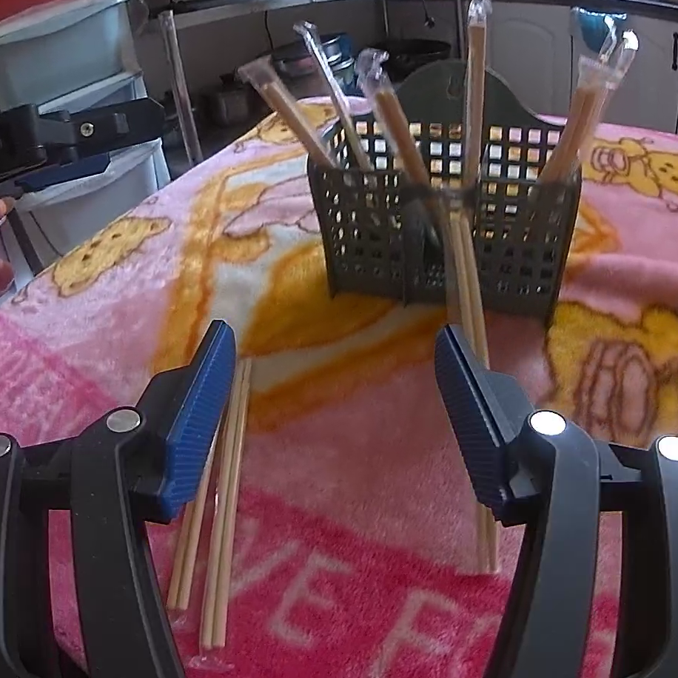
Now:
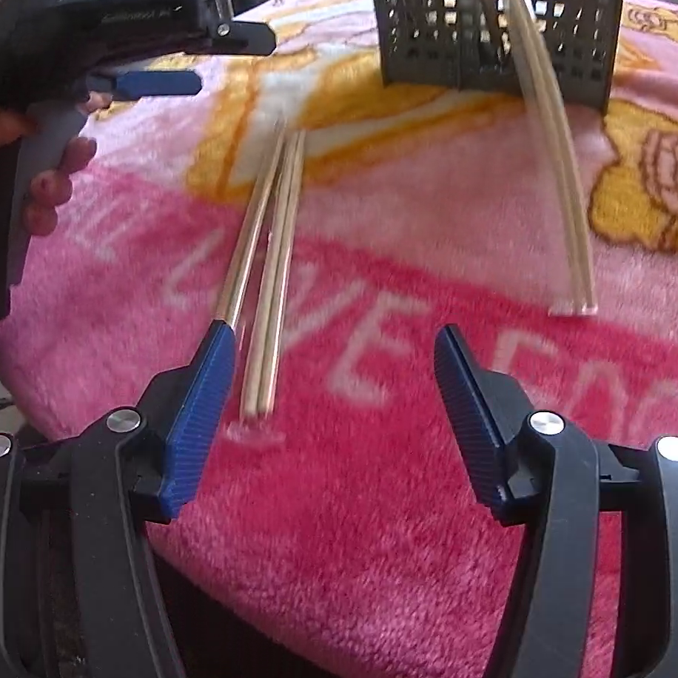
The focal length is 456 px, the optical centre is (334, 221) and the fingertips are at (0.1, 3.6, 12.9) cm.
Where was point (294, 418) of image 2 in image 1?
[241, 652]
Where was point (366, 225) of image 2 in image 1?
[301, 481]
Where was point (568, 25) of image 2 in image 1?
[517, 236]
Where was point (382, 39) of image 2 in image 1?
[326, 252]
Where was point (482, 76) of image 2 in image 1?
[427, 292]
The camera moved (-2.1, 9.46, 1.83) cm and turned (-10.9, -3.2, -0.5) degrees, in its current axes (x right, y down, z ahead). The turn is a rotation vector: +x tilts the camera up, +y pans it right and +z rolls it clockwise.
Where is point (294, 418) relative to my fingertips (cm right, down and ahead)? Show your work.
Same point in image 1: (241, 652)
Lens distortion: too large to triangulate
Estimated depth: about 14.8 cm
Right of the camera: about -1.4 cm
Down from the camera: about 6.9 cm
Offset = (right, down, depth) - fingertips = (-1.4, 6.9, 14.8) - (0.1, 3.6, 12.9) = (-1.5, 3.3, 1.9) cm
Between the fingers? no
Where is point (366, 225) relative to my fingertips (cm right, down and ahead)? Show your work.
Same point in image 1: (301, 481)
Lens distortion: too large to triangulate
Estimated depth: about 22.1 cm
Right of the camera = (x - centre x) * depth / focal length = (366 - 334) * 22.1 / 456 = 1.6 cm
Down from the camera = (y - centre y) * depth / focal length = (225 - 221) * 22.1 / 456 = 0.2 cm
Offset = (right, down, depth) - fingertips = (1.6, 0.2, 22.1) - (0.1, 3.6, 12.9) = (1.5, -3.4, 9.2) cm
Between the fingers? no
